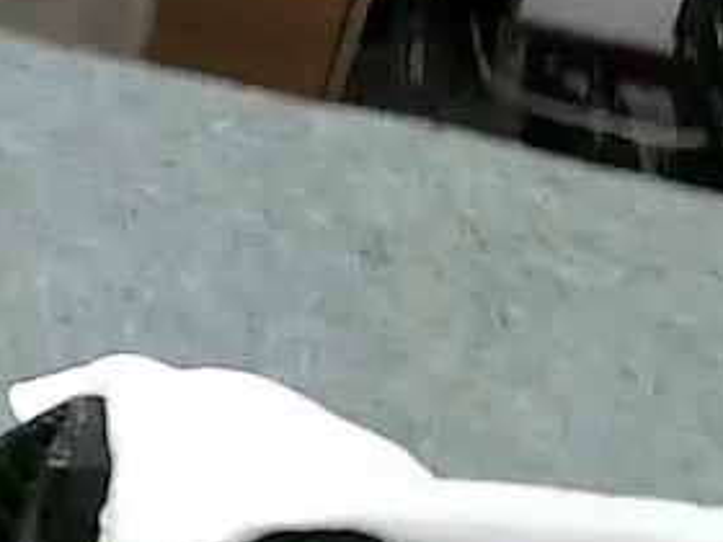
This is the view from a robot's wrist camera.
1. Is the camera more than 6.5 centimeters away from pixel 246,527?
yep
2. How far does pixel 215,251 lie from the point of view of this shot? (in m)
0.401 meters
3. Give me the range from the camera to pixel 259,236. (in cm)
41.0 centimeters
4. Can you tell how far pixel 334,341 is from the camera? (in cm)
38.1 centimeters
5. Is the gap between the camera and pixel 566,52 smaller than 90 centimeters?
nope
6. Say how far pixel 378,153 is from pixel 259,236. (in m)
0.068 meters
